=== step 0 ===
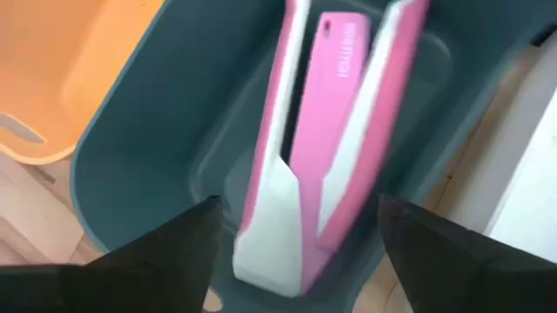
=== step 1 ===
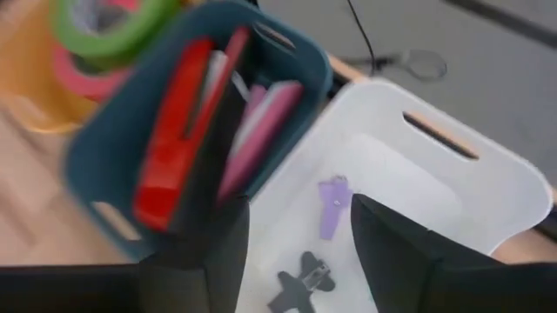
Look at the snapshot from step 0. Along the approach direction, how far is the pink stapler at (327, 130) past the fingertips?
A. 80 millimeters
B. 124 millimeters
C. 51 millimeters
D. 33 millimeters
C
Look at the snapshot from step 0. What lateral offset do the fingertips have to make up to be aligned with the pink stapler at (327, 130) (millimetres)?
right by 17 millimeters
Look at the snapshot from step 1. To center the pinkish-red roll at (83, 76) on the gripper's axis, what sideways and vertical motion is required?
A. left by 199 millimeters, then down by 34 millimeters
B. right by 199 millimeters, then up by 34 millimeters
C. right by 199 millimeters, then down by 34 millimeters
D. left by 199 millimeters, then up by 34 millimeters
D
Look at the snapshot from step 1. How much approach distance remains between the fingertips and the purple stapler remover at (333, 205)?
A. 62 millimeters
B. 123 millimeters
B
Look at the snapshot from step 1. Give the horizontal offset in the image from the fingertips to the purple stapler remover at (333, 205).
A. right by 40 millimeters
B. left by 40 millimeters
A
